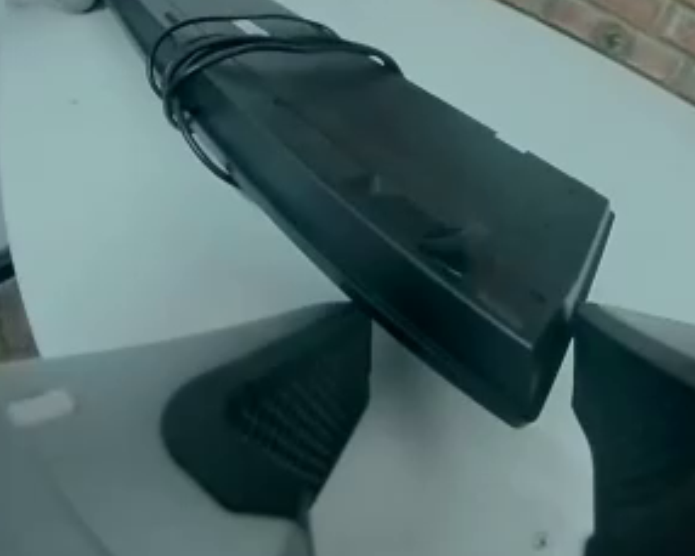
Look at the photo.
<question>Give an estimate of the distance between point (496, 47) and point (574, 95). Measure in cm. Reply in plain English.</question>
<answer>That's roughly 10.3 cm.</answer>
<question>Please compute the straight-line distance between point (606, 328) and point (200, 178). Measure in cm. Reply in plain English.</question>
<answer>Straight line: 15.8 cm.</answer>
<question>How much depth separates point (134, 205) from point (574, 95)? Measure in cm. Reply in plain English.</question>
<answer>Approximately 11.5 cm.</answer>
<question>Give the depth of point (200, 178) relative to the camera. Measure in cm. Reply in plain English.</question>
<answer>It's 16.1 cm away.</answer>
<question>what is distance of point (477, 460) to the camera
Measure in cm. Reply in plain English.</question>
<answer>About 11.2 cm from the camera.</answer>
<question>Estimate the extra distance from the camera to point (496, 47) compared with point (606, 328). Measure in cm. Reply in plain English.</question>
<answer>That's about 23.3 cm.</answer>
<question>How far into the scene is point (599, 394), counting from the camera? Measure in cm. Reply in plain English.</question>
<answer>Point (599, 394) sits about 7.8 cm away.</answer>
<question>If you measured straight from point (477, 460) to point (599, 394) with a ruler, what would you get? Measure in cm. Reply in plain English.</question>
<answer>They're about 4.7 cm apart.</answer>
